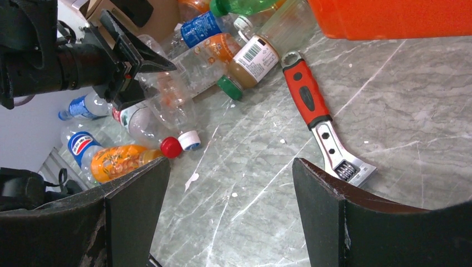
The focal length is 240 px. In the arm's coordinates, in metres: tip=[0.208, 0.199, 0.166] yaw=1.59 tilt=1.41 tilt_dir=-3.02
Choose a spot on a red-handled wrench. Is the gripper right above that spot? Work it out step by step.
Red-handled wrench: pixel (344, 166)
Spot straight below the gripper: (309, 209)
Offset right in the picture ≈ 0.047 m
Offset up in the picture ≈ 0.036 m
Picture right, in the arm's axes = (cos(yaw), sin(yaw)) = (cos(1.59), sin(1.59)) = (-0.019, 1.000)
Picture up, in the arm's axes = (-sin(yaw), cos(yaw)) = (-1.000, -0.019)
Move = offset right * picture right + offset up * picture up = 0.047 * (-0.019, 1.000) + 0.036 * (-1.000, -0.019) = (-0.037, 0.046) m
Target = tip + move = (0.208, 0.199) + (-0.037, 0.046) = (0.171, 0.245) m
Distance to move = sqrt((-0.037)^2 + 0.046^2) = 0.059 m
Lined up (within 0.02 m)? 0.059 >= 0.02, so no
